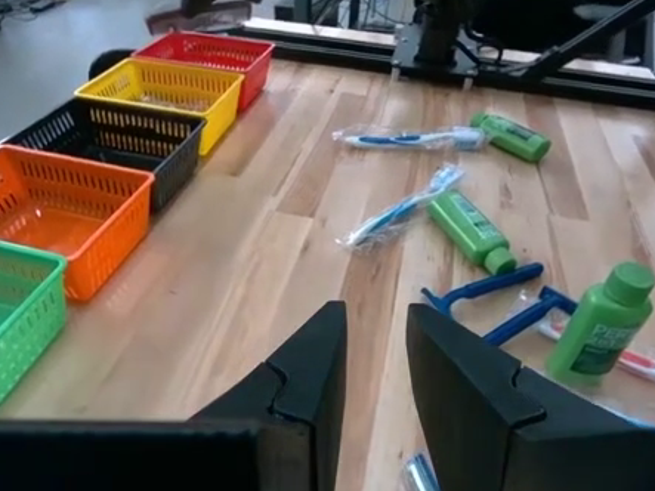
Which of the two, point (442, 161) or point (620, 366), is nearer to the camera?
point (620, 366)

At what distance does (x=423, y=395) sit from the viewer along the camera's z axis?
0.09 metres

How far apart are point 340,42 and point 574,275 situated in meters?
0.57

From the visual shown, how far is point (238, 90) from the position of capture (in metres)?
0.57

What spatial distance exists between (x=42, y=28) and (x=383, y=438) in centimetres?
405.2

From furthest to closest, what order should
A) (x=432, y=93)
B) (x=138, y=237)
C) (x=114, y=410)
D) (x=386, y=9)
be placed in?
(x=386, y=9) → (x=432, y=93) → (x=138, y=237) → (x=114, y=410)

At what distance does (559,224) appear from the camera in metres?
0.47

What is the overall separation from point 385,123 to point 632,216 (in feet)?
0.98

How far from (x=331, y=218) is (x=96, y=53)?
323.0 centimetres

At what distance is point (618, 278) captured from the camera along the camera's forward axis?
0.894 feet

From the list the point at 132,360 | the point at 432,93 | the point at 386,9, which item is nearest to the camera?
the point at 132,360

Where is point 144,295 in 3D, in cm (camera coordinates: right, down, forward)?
(-14.4, 3.9, 37.8)

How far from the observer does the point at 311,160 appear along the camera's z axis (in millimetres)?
537

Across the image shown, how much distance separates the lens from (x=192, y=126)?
488 mm

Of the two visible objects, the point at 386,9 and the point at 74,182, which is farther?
the point at 386,9

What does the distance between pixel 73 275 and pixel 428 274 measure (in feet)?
0.89

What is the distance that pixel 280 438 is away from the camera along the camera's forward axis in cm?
4.2

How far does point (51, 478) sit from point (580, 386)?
35.9cm

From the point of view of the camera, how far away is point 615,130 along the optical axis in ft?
2.07

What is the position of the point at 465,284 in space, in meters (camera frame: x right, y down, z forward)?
(0.115, 0.033, 0.398)

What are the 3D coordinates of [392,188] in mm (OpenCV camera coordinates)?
(68, -59, 499)

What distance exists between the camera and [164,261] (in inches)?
15.99

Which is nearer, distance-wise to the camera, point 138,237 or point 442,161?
point 138,237
